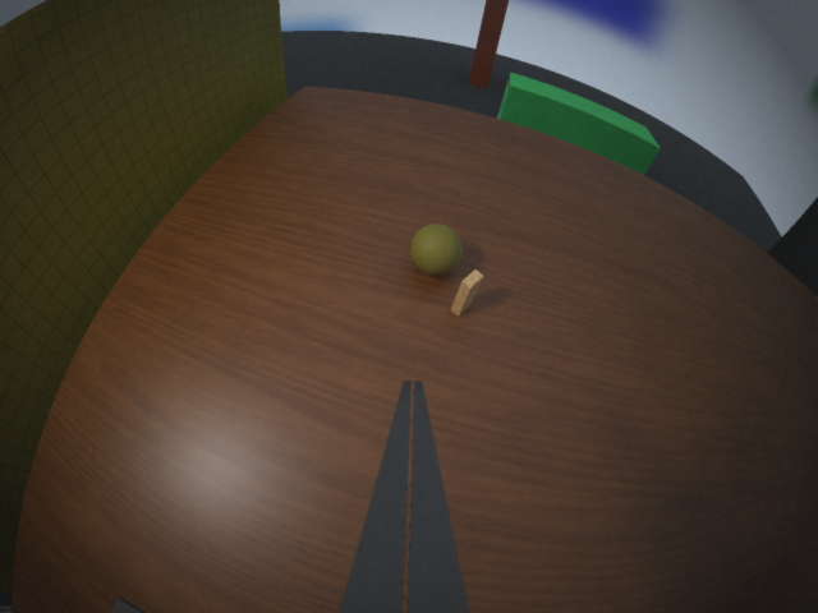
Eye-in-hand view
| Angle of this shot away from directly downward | 32 degrees |
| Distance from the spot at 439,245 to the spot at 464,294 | 0.06 m |
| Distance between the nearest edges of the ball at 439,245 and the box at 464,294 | 0.03 m |
